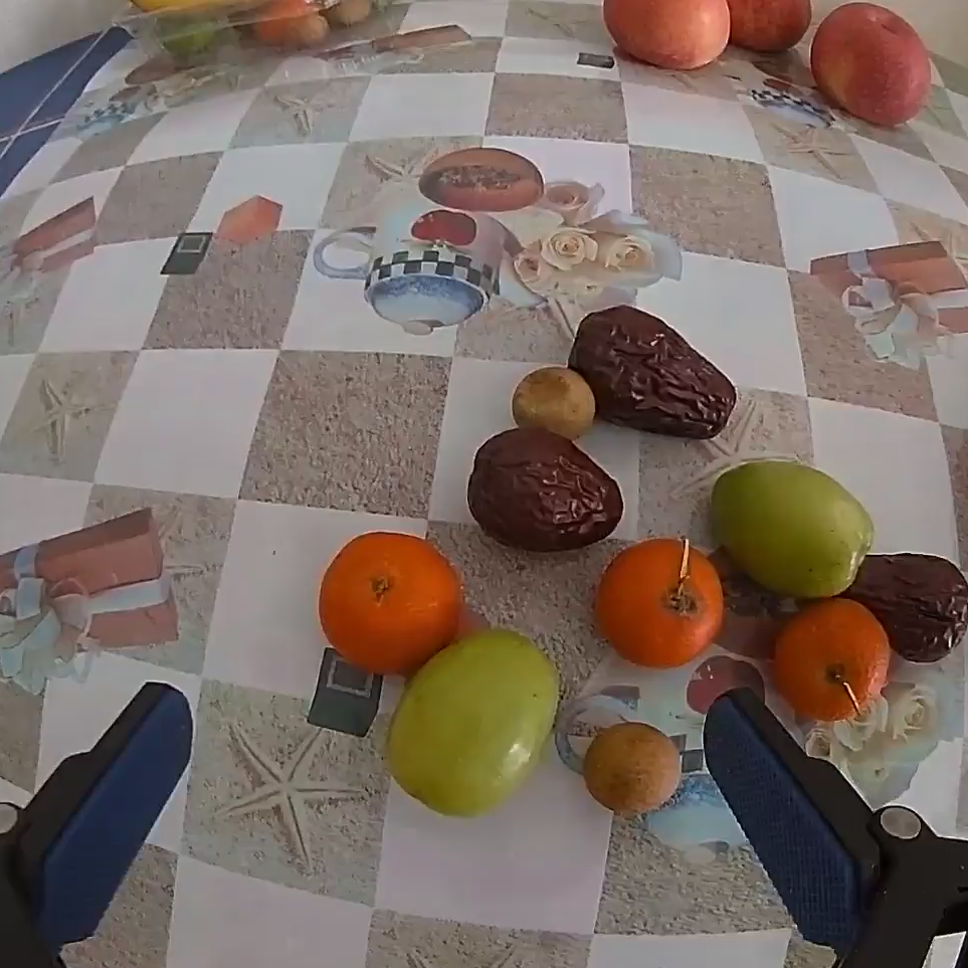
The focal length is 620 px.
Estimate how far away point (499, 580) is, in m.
0.188
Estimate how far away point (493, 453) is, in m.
0.171
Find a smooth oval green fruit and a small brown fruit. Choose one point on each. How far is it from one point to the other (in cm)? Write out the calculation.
Smooth oval green fruit: at (473, 718), depth ≈ 14.3 cm
Small brown fruit: at (630, 763), depth ≈ 14.6 cm
Offset across the image ≈ 4.5 cm
Depth offset = 14.6 - 14.3 = 0.3 cm
Total distance = sqrt(offset across the image^2 + depth offset^2) = sqrt(4.5^2 + 0.3^2) = 4.5 cm
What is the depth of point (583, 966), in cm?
14.4
